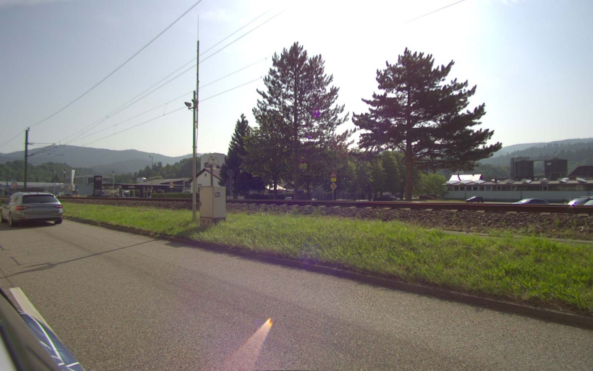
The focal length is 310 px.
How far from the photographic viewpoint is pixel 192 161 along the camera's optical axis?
1130 centimetres

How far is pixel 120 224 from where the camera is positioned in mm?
12023

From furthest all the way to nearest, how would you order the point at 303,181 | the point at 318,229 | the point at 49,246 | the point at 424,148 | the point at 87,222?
the point at 303,181
the point at 424,148
the point at 87,222
the point at 49,246
the point at 318,229

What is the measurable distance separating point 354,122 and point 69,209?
17.3 meters

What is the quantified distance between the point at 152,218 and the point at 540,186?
87.1 m

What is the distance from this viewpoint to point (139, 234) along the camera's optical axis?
10536 millimetres

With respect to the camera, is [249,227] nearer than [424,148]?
Yes

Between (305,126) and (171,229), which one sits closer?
(171,229)

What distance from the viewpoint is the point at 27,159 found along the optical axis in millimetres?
42085

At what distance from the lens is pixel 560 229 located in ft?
20.1

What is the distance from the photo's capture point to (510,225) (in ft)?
22.0

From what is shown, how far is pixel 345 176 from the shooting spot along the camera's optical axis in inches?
1979

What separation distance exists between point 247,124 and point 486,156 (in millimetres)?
35185

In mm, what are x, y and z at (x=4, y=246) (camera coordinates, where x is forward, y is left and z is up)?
(8774, 8182, -1721)

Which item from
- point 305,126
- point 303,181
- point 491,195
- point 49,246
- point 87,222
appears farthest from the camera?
point 491,195

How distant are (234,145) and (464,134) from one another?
3485 cm

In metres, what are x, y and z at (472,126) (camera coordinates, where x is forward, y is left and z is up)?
(22.16, -12.98, 4.02)

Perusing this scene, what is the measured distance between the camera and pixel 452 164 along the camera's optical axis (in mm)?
22760

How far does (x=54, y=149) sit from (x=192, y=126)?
45849 millimetres

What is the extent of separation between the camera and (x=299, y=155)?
31842 mm

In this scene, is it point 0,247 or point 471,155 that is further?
point 471,155

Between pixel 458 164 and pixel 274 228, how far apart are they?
66.6 ft

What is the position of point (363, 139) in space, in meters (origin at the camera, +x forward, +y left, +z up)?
(22.84, -5.33, 3.23)
